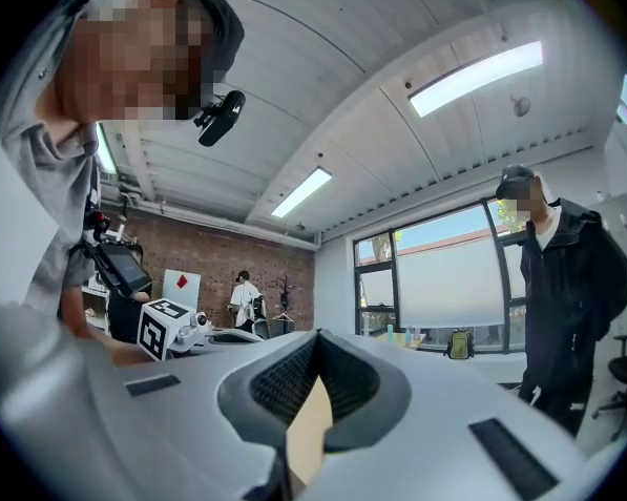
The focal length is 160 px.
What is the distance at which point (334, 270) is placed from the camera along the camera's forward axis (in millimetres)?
3339

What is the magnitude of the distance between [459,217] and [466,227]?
6.57 inches

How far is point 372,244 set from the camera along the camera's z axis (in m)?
2.910

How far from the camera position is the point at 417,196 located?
6.788 ft

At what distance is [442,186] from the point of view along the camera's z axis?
174.9 centimetres

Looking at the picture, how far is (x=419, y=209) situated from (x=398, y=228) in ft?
1.648

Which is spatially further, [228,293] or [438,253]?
[228,293]

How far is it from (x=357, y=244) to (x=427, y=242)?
4.596 feet

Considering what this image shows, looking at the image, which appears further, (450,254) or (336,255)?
(336,255)

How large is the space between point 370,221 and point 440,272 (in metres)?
1.450

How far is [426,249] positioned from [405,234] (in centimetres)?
42.8

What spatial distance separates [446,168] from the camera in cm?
169.5

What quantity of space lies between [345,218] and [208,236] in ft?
8.606

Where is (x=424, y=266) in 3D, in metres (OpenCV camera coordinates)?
(1.664, 0.228, 2.063)

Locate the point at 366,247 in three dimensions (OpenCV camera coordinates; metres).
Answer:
(1.034, -0.064, 3.026)

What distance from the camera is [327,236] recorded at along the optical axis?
11.700 ft

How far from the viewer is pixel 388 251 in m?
2.618

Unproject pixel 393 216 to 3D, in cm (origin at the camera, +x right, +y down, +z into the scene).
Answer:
(131.0, -56.2, 241.4)

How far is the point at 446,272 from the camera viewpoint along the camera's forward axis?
5.859ft

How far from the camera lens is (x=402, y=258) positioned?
2.373 m

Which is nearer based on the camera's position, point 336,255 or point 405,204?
point 405,204
